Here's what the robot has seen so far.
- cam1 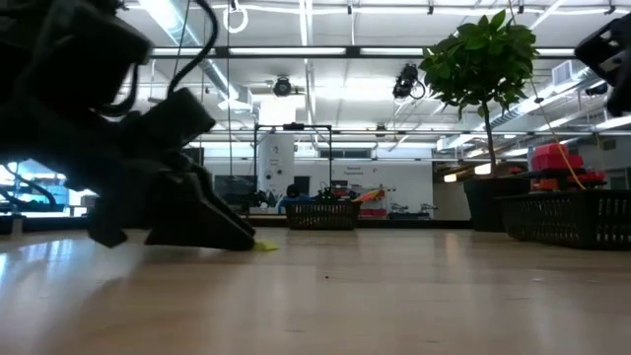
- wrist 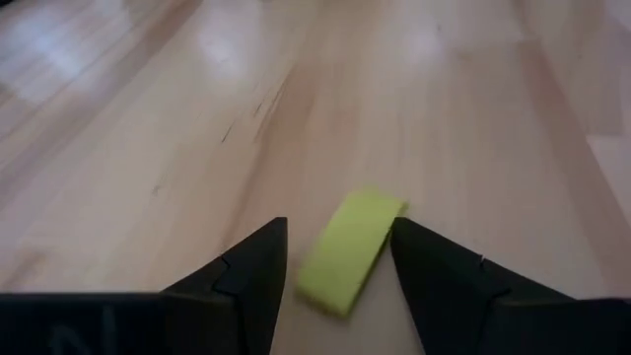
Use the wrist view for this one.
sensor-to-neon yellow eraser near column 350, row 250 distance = 0.107 meters.
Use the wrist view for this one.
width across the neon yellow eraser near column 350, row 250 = 0.021 meters.
